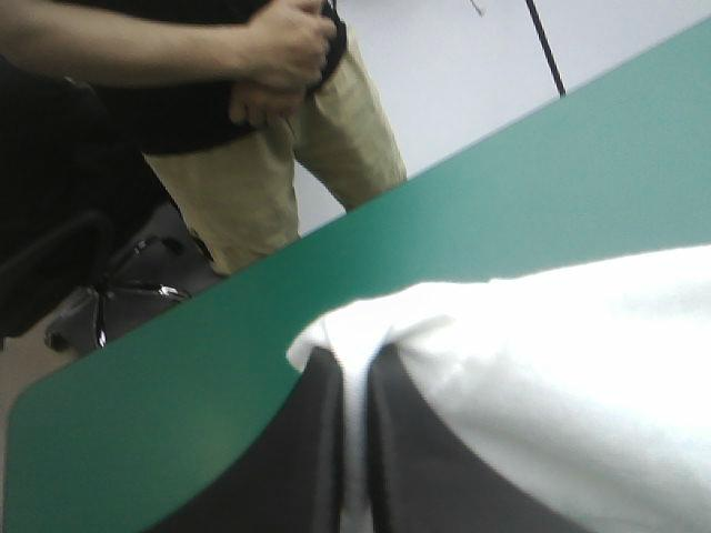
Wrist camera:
[INFO] pixel [37, 187] depth estimate: 121.9 centimeters
[INFO] more remote of pixel [662, 237] and pixel [94, 162]: Pixel [94, 162]
[INFO] pixel [463, 58] depth (from camera): 195.2 centimeters
[INFO] pixel [17, 27] z-depth: 55.1 centimeters
[INFO] pixel [258, 384] range from camera: 54.3 centimeters
[INFO] pixel [94, 162]–pixel [17, 27] distance: 74.2 centimeters
